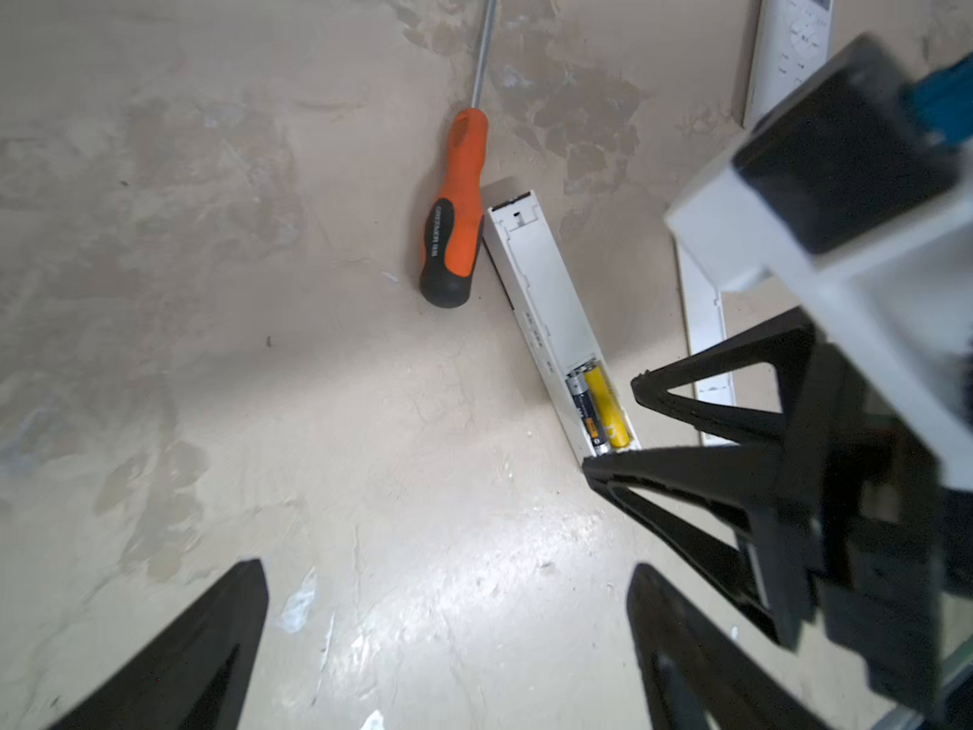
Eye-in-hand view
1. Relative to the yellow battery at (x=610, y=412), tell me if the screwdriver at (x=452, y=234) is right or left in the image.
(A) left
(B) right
A
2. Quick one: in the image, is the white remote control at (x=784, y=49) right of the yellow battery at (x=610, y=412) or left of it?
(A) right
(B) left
A
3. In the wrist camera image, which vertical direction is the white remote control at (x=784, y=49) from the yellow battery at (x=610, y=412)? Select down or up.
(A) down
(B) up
B
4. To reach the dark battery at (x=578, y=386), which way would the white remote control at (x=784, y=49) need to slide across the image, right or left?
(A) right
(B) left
B
